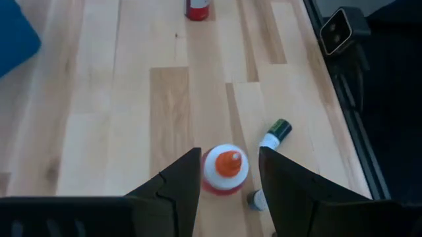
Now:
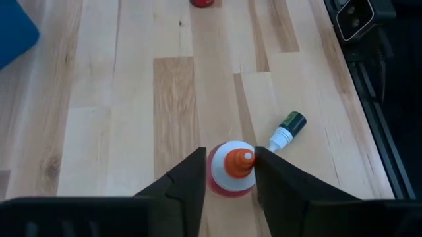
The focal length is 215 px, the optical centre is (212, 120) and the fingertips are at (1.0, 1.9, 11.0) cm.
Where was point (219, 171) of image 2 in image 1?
[211, 171]
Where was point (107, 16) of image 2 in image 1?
[106, 27]
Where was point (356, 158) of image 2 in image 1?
[338, 163]
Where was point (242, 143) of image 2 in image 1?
[233, 147]
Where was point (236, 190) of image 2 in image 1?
[226, 189]
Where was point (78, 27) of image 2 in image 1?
[78, 37]
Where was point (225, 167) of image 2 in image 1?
[216, 167]
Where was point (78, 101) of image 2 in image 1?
[78, 107]
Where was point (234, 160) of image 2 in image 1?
[225, 161]
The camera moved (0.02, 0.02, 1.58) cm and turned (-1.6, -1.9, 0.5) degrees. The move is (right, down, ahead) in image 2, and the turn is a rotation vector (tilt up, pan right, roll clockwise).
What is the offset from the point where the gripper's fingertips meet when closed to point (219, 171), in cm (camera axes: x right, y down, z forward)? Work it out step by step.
Same point in image 1: (211, 171)
Lens distortion: small
Without the rotation = (211, 171) rotated by (1.6, 1.9, -0.5) degrees = (219, 165)
Shift in y = 165 - 171 = -6 px, too small to triangulate
Depth by eye ≈ 11.6 cm
Right of the camera = (x - centre x) · depth / focal length = (219 - 212) · 11.6 / 215 = 0.4 cm
Down from the camera = (y - centre y) · depth / focal length = (171 - 120) · 11.6 / 215 = 2.8 cm
From the fingertips = (right, down, depth) - fingertips = (0.4, 2.8, 11.6) - (1.0, 1.9, 11.0) = (-0.6, 0.9, 0.6) cm
Would closing now pinch that exact spot? maybe
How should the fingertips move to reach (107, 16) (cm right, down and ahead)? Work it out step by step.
Same point in image 1: (106, 27)
Lens distortion: small
Without the rotation = (106, 27) rotated by (1.6, 1.9, -0.5) degrees = (113, 22)
Shift in x = 113 - 107 = 6 px, too small to triangulate
Depth by eye ≈ 26.1 cm
Right of the camera ≈ -13.0 cm
Down from the camera ≈ -12.8 cm
From the fingertips = (right, down, depth) - fingertips = (-13.0, -12.8, 26.1) - (1.0, 1.9, 11.0) = (-14.0, -14.7, 15.1) cm
Would closing now pinch that exact spot? no
